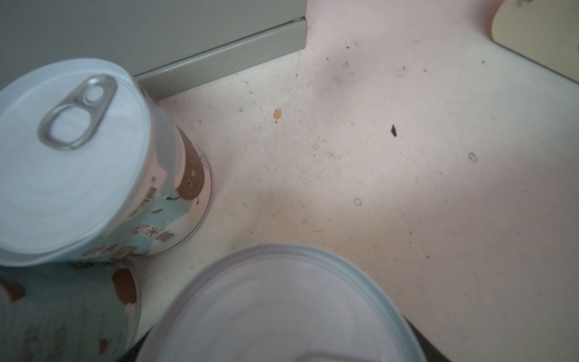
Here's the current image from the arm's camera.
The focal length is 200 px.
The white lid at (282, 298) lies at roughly 6.1 cm from the camera.
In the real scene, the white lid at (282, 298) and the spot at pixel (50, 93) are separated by 11.7 cm, point to point.
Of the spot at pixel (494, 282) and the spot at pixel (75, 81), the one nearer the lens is the spot at pixel (75, 81).
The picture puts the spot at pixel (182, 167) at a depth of 9.1 cm.
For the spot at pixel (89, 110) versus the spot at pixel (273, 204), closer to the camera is the spot at pixel (89, 110).
